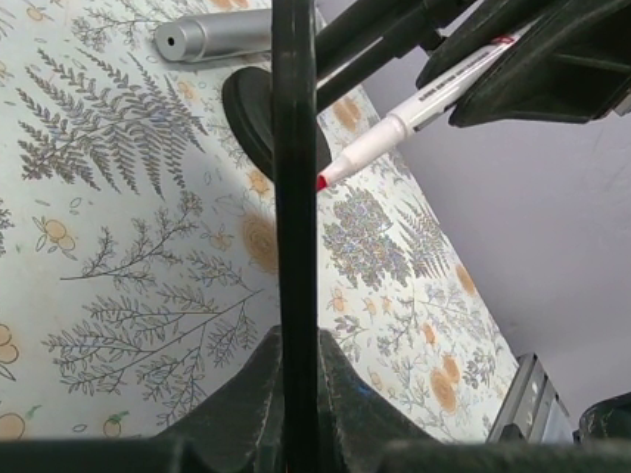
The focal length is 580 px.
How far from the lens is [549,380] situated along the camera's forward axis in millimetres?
745

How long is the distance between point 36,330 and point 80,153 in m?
0.105

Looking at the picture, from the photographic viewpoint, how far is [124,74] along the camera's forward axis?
1.185 feet

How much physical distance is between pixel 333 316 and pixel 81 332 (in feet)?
0.670

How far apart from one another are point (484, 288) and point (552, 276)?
8.5 cm

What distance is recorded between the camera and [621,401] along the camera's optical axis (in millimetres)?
444

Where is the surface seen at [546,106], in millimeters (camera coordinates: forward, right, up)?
(212, 83, 47)

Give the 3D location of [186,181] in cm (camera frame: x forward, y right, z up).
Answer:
(35.7, -7.9, 3.3)

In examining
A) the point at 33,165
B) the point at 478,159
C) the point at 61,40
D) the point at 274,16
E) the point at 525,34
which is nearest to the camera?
the point at 274,16

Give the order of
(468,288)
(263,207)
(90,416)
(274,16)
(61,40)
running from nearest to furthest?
(274,16) < (90,416) < (61,40) < (263,207) < (468,288)

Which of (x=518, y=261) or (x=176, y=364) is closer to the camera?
(x=176, y=364)

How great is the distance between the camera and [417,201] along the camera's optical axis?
690 millimetres

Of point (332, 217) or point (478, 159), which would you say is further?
point (478, 159)

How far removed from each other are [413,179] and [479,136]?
0.099 m

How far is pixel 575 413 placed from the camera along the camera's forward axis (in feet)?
2.431

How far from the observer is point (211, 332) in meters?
0.308

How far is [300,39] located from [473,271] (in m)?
0.717

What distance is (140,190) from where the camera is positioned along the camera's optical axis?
32.1 centimetres

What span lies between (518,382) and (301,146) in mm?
655

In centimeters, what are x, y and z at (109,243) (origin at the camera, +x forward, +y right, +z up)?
(28.4, -10.1, -0.4)

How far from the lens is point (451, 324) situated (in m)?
0.588

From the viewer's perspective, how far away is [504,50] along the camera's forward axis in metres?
0.179

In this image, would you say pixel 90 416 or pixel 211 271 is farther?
pixel 211 271
